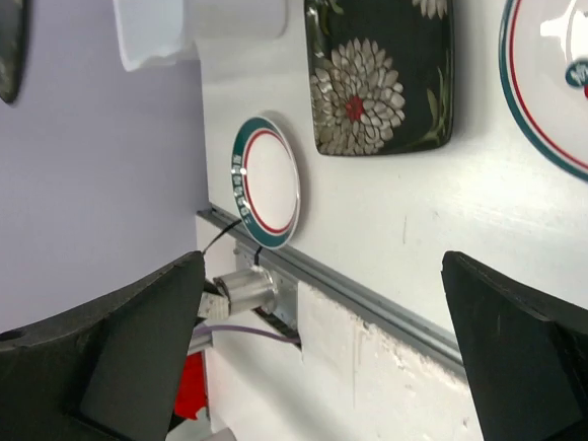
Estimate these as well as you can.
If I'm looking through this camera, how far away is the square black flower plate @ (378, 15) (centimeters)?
Around 38.5 centimeters

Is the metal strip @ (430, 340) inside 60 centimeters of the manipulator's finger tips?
Yes

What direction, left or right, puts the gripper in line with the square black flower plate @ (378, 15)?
Right

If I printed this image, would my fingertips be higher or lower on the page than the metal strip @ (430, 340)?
Higher

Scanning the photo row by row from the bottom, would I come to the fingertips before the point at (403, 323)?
No

